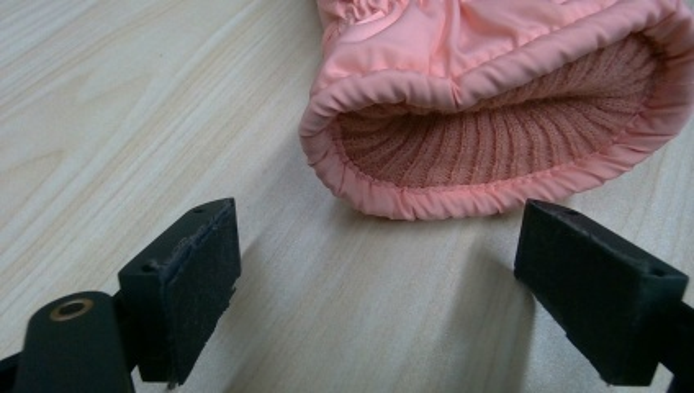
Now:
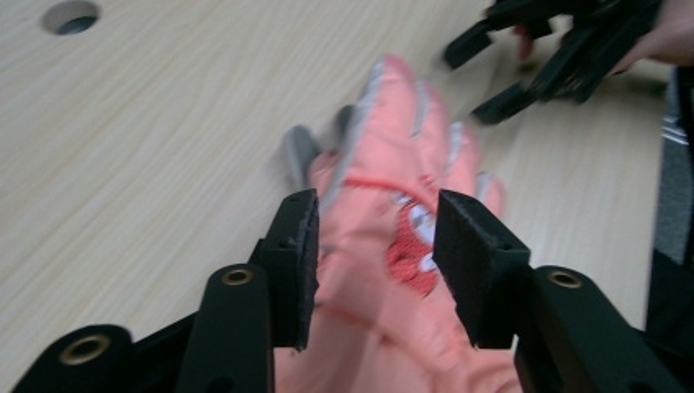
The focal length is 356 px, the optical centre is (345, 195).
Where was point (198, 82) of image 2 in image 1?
out of view
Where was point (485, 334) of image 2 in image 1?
on the gripper
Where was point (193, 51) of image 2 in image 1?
out of view
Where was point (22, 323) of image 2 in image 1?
out of view
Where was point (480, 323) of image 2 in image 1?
on the gripper
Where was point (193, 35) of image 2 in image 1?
out of view
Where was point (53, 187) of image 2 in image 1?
out of view
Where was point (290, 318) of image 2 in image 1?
on the gripper
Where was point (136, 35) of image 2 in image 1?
out of view
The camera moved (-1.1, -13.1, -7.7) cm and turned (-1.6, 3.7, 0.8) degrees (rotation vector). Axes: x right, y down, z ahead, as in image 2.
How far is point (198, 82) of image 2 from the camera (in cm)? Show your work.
Match in image 1: out of view, so can't triangulate
Depth by eye ≈ 29.6 cm
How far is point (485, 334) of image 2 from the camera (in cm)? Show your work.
Match in image 1: it moves with the camera, so can't triangulate
Depth by eye ≈ 7.5 cm
